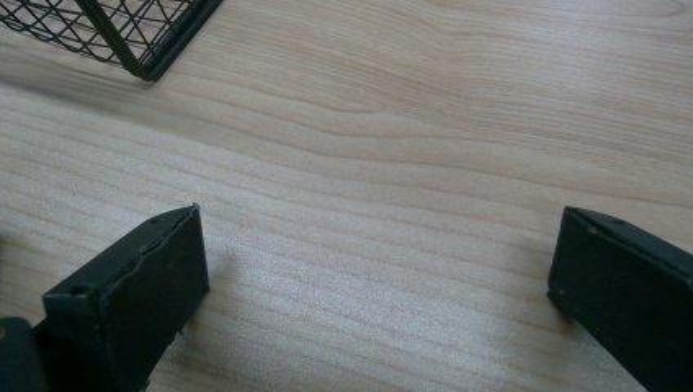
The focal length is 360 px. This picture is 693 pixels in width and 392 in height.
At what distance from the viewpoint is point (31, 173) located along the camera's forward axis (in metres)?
0.113

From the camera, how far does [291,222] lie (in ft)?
0.342

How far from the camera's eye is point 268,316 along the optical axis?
0.303ft

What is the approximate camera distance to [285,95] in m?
0.126

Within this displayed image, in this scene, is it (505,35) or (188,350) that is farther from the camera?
(505,35)

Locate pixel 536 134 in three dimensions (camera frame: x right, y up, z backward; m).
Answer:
(0.063, 0.020, -0.117)

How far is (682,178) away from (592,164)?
2.7cm

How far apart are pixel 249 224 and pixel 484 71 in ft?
0.326

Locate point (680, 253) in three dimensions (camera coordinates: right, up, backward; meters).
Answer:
(0.057, -0.010, -0.061)

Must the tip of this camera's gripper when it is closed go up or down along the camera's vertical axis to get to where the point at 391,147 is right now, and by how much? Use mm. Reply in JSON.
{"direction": "up", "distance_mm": 22}

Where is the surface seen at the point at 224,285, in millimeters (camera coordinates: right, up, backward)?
(-33, -24, -96)

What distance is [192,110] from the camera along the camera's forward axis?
12.3cm

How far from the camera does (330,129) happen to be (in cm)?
11.9

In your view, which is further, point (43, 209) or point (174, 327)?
point (43, 209)

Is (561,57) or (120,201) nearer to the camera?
(120,201)

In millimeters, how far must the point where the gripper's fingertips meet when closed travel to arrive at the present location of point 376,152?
21

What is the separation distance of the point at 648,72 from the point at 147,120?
180mm

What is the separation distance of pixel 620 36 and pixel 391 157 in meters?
0.108

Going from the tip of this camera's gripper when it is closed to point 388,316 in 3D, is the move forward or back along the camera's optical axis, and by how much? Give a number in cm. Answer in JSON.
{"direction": "back", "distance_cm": 2.0}

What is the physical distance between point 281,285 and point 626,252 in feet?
0.252

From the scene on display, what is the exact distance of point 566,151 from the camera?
114 mm

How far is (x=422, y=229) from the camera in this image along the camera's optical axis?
0.103 meters

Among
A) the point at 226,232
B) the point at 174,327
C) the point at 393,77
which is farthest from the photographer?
the point at 393,77

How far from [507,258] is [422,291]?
26 mm

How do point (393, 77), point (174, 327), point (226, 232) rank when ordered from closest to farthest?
point (174, 327)
point (226, 232)
point (393, 77)

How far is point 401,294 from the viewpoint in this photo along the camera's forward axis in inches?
3.73

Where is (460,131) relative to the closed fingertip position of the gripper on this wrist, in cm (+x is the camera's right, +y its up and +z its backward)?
(2.9, 2.8, -0.6)
